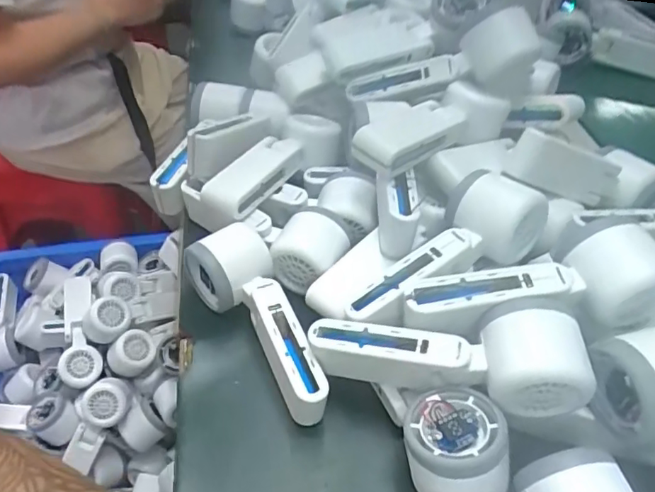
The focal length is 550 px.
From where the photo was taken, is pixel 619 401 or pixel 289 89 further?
pixel 289 89

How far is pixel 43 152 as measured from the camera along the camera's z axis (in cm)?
90.7

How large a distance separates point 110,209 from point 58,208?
0.109 meters

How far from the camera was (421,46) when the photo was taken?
20.94 inches

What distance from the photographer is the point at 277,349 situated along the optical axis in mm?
365

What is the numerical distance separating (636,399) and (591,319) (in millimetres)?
67

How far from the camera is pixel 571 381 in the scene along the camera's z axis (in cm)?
31.5

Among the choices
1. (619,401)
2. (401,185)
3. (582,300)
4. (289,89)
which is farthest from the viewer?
(289,89)

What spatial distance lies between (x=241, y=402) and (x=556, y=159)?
30.5cm

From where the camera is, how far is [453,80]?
49.8 centimetres

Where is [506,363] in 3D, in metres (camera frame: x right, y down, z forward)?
(0.101, 0.066, 0.318)

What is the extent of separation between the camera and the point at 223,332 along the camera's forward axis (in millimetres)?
422

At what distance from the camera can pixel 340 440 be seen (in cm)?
37.0

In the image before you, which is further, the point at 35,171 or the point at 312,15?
the point at 35,171

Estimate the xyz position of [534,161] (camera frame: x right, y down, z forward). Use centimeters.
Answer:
(16.1, -6.6, 44.1)

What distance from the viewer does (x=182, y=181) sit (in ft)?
1.581

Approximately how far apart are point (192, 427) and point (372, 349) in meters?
0.142

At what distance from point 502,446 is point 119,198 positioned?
88.9 centimetres

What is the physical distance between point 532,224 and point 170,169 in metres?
0.319

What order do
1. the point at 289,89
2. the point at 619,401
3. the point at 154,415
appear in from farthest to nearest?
the point at 154,415 > the point at 289,89 > the point at 619,401

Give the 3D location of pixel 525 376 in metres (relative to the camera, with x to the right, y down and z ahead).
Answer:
(0.109, 0.072, 0.311)

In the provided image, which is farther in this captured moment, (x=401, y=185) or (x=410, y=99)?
(x=410, y=99)

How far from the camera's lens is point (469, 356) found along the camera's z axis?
33.9 cm
